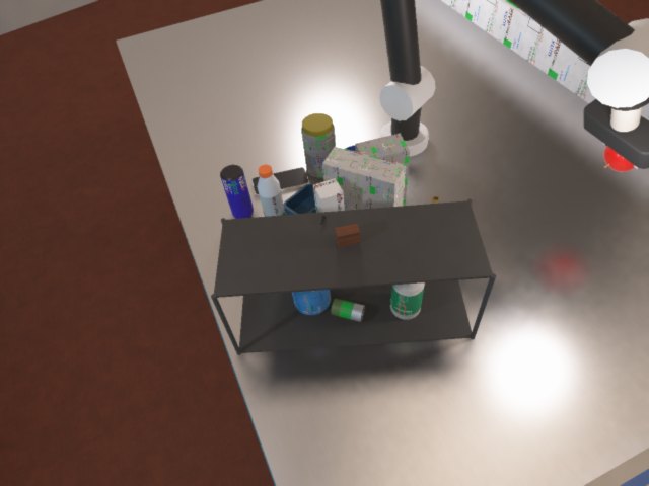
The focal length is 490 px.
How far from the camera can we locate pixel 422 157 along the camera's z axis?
127.2 centimetres

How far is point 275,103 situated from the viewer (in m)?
1.470

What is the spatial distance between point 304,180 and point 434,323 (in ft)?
1.633

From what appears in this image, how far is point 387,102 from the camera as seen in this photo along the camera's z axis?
1188 mm

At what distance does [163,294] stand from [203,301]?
0.170 metres

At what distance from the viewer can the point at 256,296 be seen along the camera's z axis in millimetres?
1027

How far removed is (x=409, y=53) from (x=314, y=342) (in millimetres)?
668

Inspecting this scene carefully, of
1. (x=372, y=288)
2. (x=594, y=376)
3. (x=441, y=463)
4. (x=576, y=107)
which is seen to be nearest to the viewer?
(x=441, y=463)

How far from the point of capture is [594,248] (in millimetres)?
1050

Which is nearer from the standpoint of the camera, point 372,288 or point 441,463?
point 441,463

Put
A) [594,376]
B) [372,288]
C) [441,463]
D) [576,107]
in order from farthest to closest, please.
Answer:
[576,107]
[372,288]
[594,376]
[441,463]

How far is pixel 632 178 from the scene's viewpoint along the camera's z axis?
1.172m

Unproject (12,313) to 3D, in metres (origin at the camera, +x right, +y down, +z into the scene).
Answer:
(-1.226, 0.277, 1.922)

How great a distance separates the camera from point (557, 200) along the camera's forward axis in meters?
1.144

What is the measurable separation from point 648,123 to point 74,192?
90.91 inches

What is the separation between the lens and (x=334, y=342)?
946 mm

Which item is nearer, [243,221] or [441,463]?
[441,463]

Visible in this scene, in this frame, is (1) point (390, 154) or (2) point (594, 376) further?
(1) point (390, 154)

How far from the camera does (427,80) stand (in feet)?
3.840

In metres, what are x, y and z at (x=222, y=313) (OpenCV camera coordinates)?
(-0.173, 0.120, 0.830)

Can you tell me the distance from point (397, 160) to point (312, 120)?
9.39 inches

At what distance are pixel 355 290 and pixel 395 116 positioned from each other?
0.461 meters

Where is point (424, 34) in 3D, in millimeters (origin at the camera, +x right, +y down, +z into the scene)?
(340, -709, 1662)
